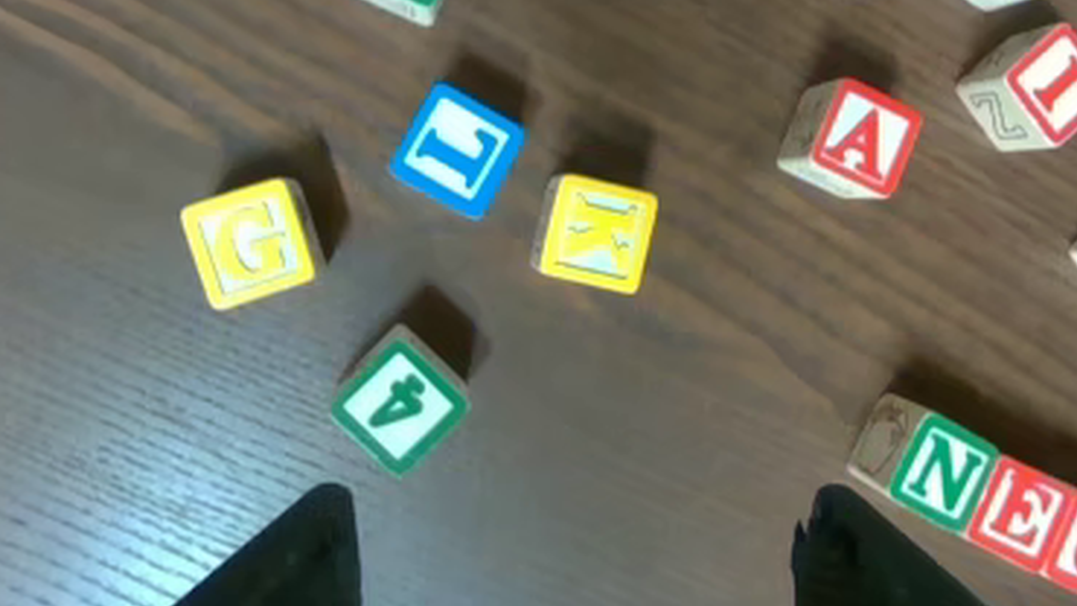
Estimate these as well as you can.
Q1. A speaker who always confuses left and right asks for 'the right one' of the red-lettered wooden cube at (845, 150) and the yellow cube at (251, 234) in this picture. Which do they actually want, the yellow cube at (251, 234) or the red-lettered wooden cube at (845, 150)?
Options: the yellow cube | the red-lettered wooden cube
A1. the yellow cube

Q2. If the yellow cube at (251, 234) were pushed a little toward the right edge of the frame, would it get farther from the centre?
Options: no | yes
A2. no

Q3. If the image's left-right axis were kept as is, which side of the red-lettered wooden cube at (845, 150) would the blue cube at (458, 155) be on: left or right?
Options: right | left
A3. left

